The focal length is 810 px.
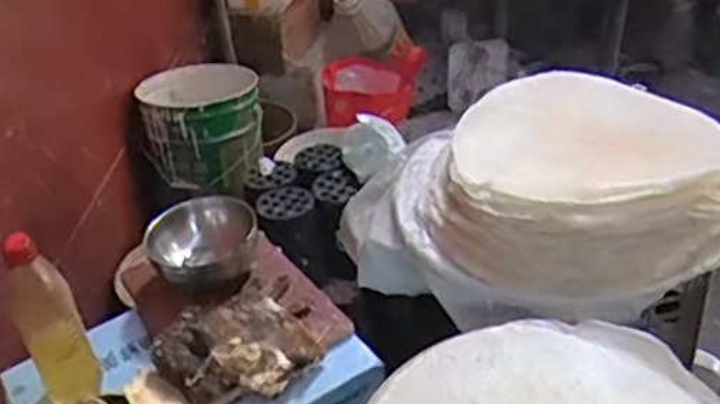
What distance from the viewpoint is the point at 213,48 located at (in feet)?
9.30

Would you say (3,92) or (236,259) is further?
(3,92)

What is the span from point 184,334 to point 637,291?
1.843ft

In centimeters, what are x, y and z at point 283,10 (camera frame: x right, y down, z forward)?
(-27.3, -68.4, 289.2)

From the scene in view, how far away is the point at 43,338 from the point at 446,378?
452 mm

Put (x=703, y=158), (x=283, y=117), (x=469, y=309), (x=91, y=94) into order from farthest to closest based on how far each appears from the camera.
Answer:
(x=283, y=117) > (x=91, y=94) > (x=703, y=158) > (x=469, y=309)

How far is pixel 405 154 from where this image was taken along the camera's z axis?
4.606 feet

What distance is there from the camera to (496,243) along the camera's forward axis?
3.374ft

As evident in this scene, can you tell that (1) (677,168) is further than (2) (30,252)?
Yes

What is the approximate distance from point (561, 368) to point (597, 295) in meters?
0.18

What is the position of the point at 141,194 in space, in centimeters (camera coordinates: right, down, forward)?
(-56.4, -1.9, 208.2)

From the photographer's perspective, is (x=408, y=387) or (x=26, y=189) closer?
(x=408, y=387)

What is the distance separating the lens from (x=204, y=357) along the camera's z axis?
92.9 centimetres

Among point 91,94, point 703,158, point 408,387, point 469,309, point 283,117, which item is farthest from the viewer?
point 283,117

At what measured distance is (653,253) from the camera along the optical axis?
3.221ft

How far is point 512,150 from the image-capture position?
1.15 m

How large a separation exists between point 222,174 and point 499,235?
46.78 inches

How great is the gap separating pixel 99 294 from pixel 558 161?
3.483 feet

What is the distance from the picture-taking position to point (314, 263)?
4.751 feet

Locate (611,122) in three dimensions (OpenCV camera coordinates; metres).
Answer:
(0.382, -0.120, 1.226)

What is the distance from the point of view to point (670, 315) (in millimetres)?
1135

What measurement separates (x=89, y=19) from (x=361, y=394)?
1311 millimetres

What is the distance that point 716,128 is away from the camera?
115.2 centimetres
